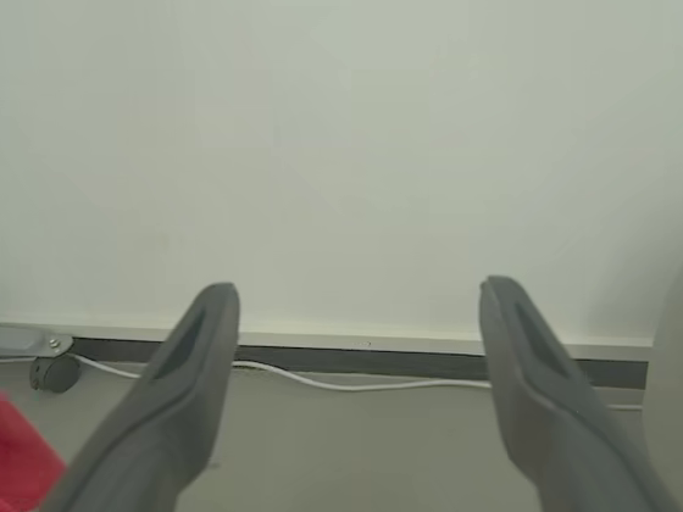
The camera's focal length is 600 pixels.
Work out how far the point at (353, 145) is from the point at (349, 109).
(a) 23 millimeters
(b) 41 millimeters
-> b
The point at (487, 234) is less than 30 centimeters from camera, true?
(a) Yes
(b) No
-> b
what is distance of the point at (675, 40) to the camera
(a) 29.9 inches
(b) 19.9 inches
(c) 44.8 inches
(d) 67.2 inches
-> b
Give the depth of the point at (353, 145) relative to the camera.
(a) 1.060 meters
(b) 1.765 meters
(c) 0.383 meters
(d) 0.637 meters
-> d
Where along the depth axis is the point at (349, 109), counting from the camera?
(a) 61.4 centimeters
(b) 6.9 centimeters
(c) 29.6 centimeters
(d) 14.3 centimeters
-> a
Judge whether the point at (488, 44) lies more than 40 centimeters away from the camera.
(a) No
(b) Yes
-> b
